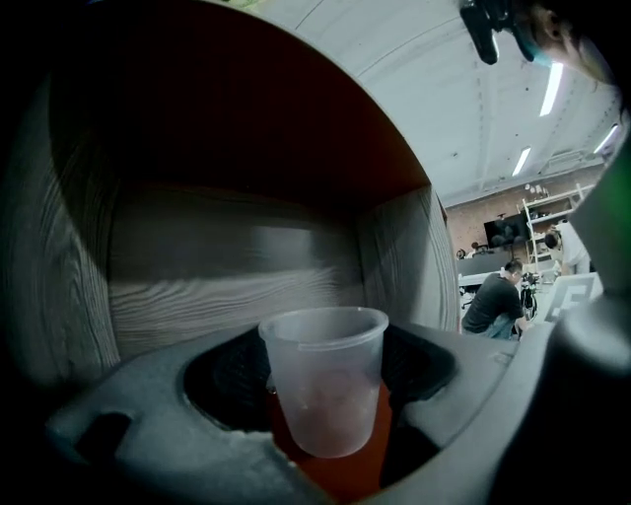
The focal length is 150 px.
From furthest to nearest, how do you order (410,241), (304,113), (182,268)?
1. (410,241)
2. (182,268)
3. (304,113)

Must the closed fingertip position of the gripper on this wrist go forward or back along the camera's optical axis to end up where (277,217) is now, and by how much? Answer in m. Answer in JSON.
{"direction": "forward", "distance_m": 0.049}

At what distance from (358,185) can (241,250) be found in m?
0.140

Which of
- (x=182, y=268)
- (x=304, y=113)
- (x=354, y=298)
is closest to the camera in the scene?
(x=304, y=113)

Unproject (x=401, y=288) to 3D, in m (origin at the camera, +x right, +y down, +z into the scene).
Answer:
(0.116, 0.051, 0.187)

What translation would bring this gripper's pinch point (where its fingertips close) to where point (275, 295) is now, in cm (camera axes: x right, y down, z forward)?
(-5.0, -1.0, 3.1)

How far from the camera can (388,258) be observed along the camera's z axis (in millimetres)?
203

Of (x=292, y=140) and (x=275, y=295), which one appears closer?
(x=292, y=140)

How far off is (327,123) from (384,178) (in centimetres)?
9.2

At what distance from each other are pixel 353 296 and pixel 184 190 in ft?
0.790

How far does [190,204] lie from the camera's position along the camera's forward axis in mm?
103

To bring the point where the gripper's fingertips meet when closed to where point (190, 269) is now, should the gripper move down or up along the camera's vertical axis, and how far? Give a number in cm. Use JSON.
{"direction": "up", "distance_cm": 3.9}

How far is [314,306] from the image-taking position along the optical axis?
168 mm

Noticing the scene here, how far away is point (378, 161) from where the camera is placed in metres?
0.116

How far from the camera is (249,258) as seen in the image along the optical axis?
132 mm

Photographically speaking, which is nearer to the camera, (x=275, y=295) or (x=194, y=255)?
(x=194, y=255)

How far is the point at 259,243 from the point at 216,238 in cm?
4.1

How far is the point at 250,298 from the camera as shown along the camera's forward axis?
0.411 ft

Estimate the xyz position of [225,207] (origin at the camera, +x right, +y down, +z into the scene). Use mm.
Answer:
(-87, -41, 123)

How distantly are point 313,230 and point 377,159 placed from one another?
0.109m

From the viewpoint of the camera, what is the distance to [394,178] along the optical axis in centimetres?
14.3

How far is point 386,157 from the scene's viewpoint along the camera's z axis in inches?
4.33

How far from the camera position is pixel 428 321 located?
0.513ft

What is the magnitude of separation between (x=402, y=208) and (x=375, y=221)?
0.046m

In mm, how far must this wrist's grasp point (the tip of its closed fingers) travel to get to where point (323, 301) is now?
69

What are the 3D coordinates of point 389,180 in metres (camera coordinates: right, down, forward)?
(0.081, -0.079, 0.148)

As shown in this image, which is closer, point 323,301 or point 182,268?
point 182,268
